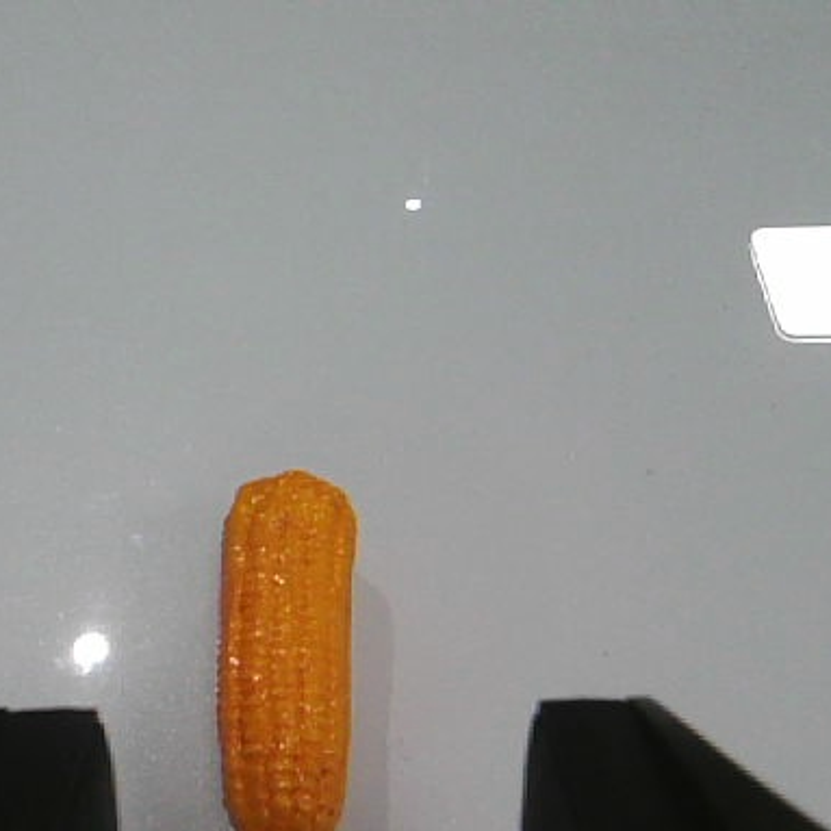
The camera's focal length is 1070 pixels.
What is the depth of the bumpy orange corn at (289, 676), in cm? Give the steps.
True span ≈ 3.9 cm
Edges: (221, 674), (349, 678)
Apparent span = √((349 - 221)² + (678 - 674)²) = 128 px
Distance = focal length × true span / apparent span = 1070 × 3.9 / 128 = 32.6 cm
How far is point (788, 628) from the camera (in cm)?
36.3
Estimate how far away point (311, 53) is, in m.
0.59
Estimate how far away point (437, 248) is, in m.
0.49
